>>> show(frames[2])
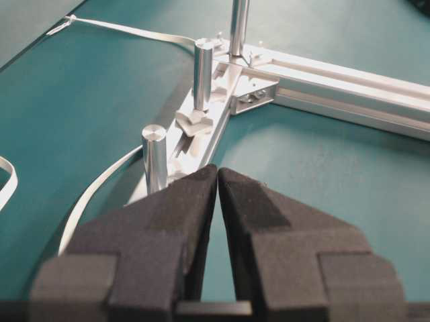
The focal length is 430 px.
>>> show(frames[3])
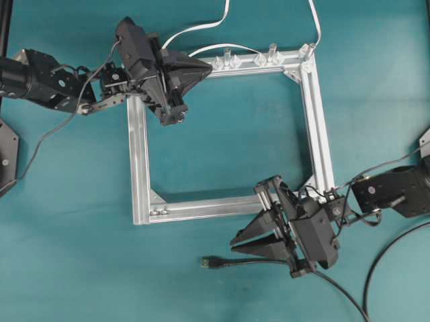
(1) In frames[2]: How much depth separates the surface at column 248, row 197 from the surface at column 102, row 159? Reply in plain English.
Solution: 7.0 inches behind.
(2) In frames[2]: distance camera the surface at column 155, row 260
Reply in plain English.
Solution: Somewhere near 3.5 inches.
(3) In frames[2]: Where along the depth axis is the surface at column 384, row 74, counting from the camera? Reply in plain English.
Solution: Estimated at 15.2 inches.
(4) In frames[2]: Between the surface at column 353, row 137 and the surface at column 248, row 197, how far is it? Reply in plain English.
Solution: About 9.2 inches apart.
